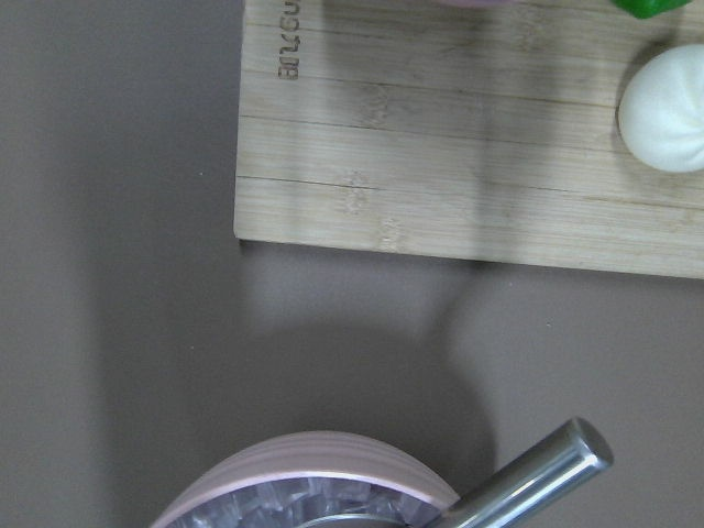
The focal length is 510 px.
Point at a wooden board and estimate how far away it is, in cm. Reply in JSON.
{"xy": [438, 131], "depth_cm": 26.8}
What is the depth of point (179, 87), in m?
0.278
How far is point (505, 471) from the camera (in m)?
0.194
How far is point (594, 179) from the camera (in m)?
0.273
